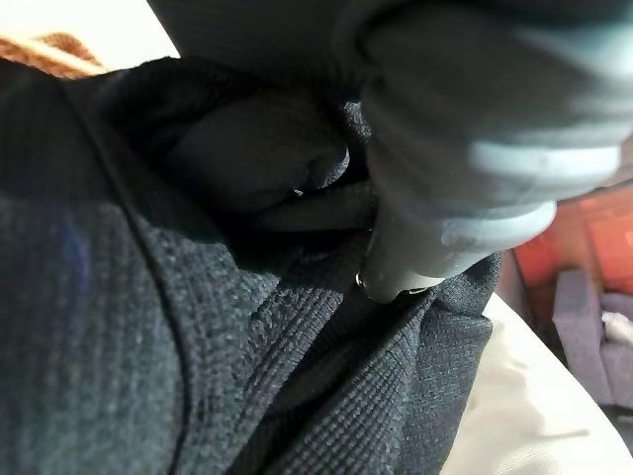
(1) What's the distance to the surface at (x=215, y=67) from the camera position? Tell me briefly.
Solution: Depth: 6.3 centimetres.
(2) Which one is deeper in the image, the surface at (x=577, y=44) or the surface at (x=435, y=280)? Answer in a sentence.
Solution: The surface at (x=435, y=280) is further.
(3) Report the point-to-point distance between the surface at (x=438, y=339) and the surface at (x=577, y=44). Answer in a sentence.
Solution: I'd say 8.3 centimetres.
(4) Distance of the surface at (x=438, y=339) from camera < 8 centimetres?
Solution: nope
